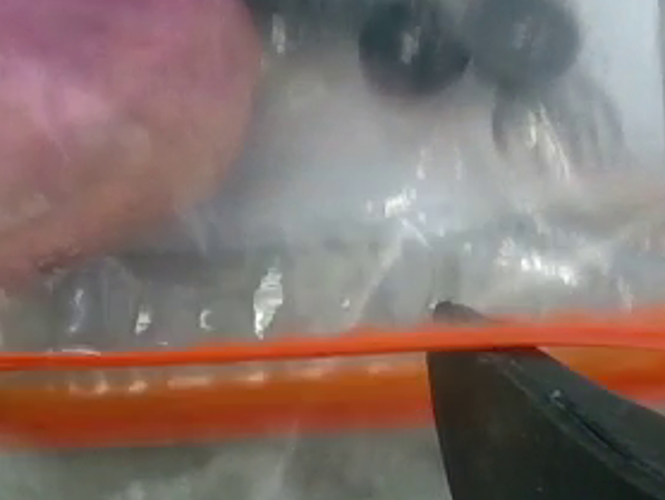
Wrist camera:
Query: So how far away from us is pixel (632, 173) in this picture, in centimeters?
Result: approximately 18.1 cm
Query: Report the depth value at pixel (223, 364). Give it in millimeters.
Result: approximately 174 mm
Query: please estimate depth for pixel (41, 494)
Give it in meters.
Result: approximately 0.173 m
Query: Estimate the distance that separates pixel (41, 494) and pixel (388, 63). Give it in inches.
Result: approximately 4.1 in
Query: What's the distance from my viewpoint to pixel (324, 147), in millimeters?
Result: approximately 177 mm
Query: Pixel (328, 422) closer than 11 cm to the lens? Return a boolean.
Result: false
